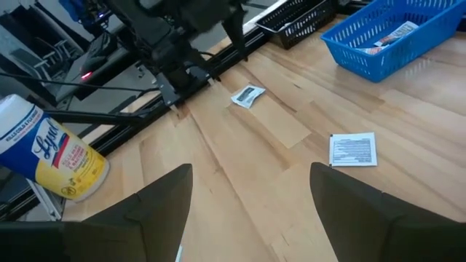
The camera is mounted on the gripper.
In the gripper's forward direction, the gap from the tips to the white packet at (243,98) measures 352mm.
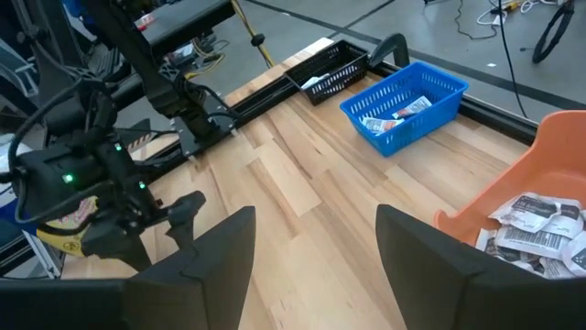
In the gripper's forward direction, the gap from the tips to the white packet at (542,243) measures 136mm.
